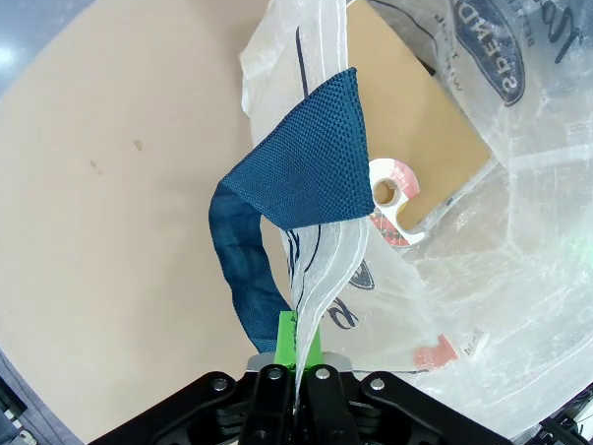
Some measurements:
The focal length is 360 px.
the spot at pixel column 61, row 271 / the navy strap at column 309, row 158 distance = 36 cm
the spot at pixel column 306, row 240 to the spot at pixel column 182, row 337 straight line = 30 cm
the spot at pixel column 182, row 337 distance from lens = 37 cm
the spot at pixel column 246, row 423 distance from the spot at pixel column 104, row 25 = 41 cm
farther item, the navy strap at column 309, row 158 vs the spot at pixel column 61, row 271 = the spot at pixel column 61, row 271
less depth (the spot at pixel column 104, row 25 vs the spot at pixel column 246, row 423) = the spot at pixel column 246, row 423
